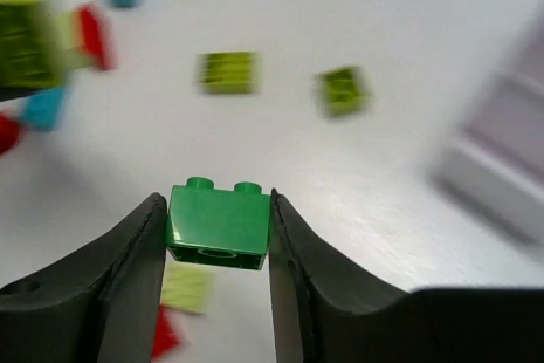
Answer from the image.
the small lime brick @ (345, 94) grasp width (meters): 0.032
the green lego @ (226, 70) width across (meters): 0.046
